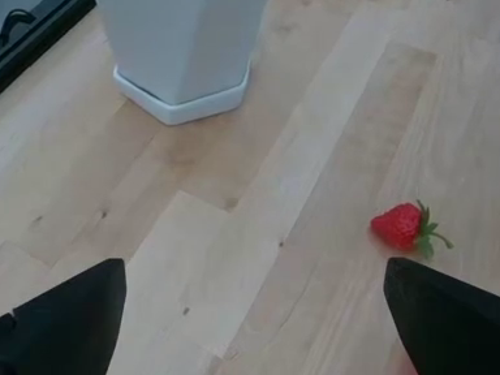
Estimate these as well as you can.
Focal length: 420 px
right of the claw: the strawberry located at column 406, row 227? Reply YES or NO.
YES
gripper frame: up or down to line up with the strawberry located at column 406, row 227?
Down
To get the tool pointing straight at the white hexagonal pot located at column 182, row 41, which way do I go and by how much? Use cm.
Left by 3.7 centimetres, up by 6.4 centimetres
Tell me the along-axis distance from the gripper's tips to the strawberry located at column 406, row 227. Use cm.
17.7 centimetres
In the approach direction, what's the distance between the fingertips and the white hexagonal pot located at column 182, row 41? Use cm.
22.0 centimetres
